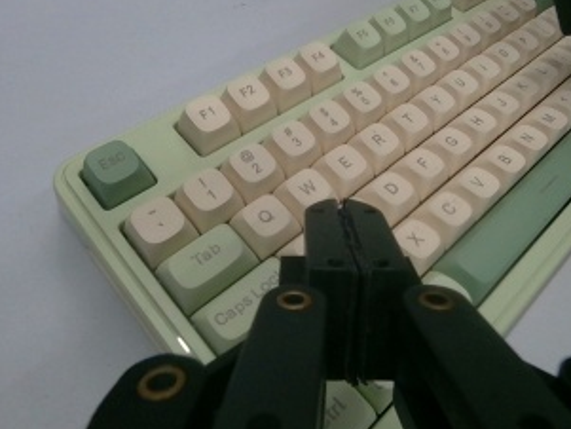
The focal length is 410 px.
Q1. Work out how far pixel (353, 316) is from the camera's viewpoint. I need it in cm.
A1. 7.3 cm

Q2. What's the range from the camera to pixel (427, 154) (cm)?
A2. 15.7 cm

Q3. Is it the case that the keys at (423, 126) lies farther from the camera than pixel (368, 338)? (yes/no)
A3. yes

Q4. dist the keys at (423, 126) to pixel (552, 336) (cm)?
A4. 9.3 cm

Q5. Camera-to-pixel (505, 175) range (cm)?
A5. 15.4 cm

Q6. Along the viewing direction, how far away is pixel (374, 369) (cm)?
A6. 7.2 cm

